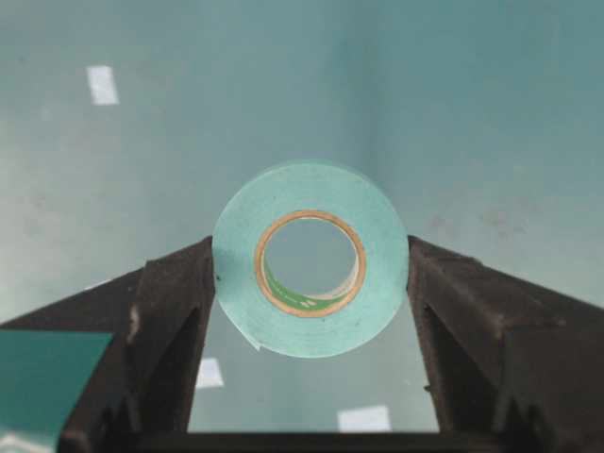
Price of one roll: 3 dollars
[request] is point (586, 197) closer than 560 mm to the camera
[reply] yes
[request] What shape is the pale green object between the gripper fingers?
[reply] A round ring
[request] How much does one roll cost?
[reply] 3 dollars
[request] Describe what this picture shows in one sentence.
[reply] A roll of pale green tape with a brown cardboard core is between two dark gripper fingers, above a grey-green surface with a few small white marks.
